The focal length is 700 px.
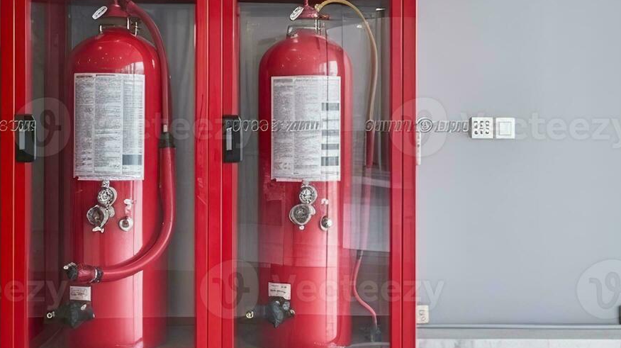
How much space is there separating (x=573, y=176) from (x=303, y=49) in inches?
61.6

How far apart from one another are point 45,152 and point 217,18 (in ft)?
2.89

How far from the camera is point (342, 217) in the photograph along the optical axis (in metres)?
2.91

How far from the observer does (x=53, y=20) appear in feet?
9.69

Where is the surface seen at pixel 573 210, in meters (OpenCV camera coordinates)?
(1.33, 0.19, 3.45)

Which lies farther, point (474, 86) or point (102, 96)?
point (474, 86)

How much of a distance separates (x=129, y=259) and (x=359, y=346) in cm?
101

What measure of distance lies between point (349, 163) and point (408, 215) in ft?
1.07

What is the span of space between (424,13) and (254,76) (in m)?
1.05

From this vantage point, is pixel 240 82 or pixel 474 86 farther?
pixel 474 86

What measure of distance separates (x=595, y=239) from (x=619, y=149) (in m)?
0.48

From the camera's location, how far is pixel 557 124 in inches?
135

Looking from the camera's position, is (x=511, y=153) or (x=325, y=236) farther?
(x=511, y=153)

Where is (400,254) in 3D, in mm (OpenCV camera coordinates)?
(369, 329, 2856)

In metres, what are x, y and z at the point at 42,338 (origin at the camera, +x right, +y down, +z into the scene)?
(-1.08, 0.67, 3.00)

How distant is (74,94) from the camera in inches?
114

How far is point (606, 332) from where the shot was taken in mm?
3401

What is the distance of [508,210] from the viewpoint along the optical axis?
3464 millimetres

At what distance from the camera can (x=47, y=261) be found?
9.82 feet

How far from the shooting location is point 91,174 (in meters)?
2.91

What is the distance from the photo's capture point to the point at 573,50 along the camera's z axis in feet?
11.2
